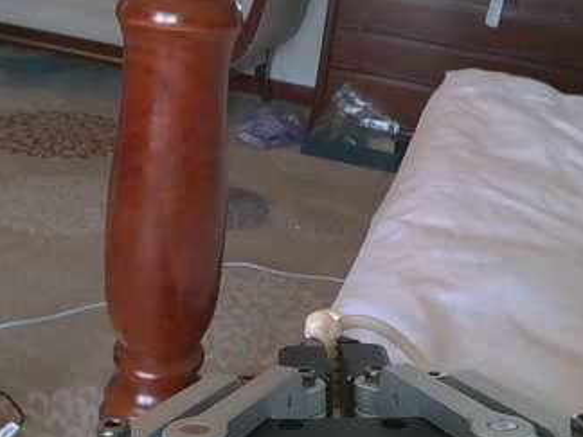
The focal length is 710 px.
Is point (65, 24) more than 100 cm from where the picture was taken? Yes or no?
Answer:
yes
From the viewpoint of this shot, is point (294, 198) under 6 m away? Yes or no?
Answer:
yes
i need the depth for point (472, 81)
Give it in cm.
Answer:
143.2 cm
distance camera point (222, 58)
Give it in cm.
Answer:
51.5 cm
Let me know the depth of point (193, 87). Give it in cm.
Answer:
51.1 cm
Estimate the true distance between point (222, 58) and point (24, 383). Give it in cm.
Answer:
105.6 cm
